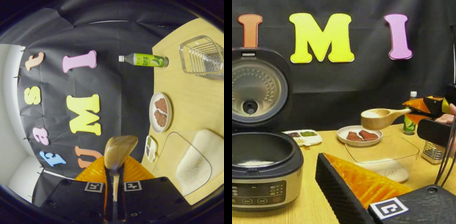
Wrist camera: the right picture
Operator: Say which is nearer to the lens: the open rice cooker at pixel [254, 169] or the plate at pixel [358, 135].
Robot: Closer: the open rice cooker
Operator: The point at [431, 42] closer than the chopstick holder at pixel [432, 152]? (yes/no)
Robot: no
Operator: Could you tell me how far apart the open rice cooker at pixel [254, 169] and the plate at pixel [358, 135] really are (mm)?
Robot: Estimated: 581mm.
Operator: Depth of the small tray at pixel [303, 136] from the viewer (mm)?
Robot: Its depth is about 880mm.
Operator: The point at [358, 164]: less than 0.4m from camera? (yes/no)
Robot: no
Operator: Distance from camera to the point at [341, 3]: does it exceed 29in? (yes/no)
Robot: yes
